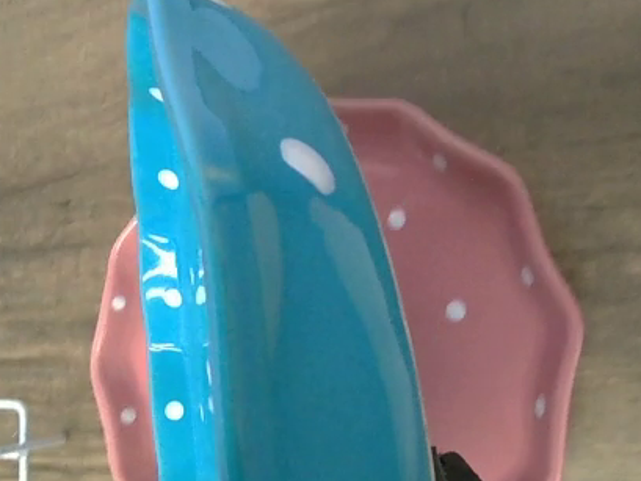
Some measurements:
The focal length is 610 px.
| less depth (the surface at 176,83 vs the surface at 159,215) | the surface at 176,83 |
| greater camera distance (the surface at 176,245, the surface at 218,400) | the surface at 176,245 |
| the surface at 452,293 distance from the surface at 176,245 | 10 centimeters |
| direct distance the surface at 28,119–the surface at 159,215 | 18 centimeters |
| the surface at 452,293 range from camera | 22 centimeters |
| line length the surface at 507,426 to the surface at 218,400 | 17 centimeters |
| distance from camera to the surface at 507,426 | 21 centimeters |
